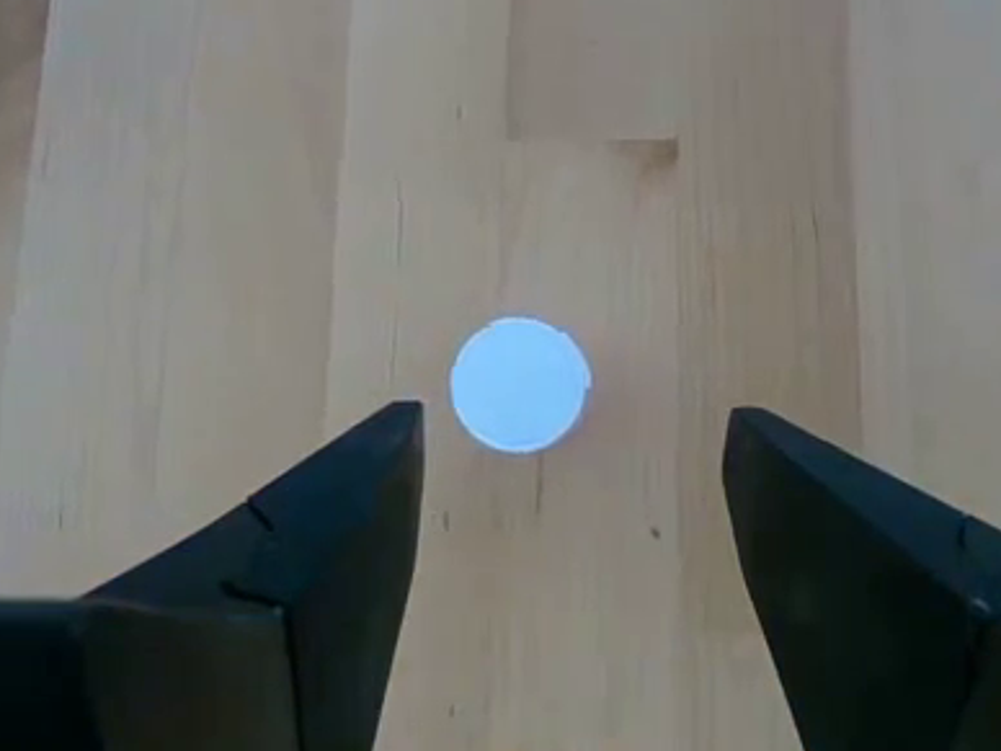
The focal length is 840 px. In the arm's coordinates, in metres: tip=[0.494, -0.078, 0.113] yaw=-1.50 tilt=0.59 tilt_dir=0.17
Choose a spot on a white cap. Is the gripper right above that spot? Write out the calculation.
White cap: at (522, 375)
Where the gripper would land: (572, 474)
Error right in the picture ≈ -0.010 m
Error up in the picture ≈ 0.017 m
Picture right, in the arm's axes = (cos(yaw), sin(yaw)) = (cos(-1.50), sin(-1.50)) = (0.071, -0.997)
Picture up, in the arm's axes = (-sin(yaw), cos(yaw)) = (0.997, 0.071)
Move = error right · picture right + error up · picture up = -0.010 · (0.071, -0.997) + 0.017 · (0.997, 0.071) = (0.016, 0.011) m
New position = tip + move = (0.494, -0.078) + (0.016, 0.011) = (0.510, -0.067) m
Length of the move = √(0.016² + 0.011²) = 0.019 m
Lined up (within 0.02 m)? 0.019 < 0.02, so yes
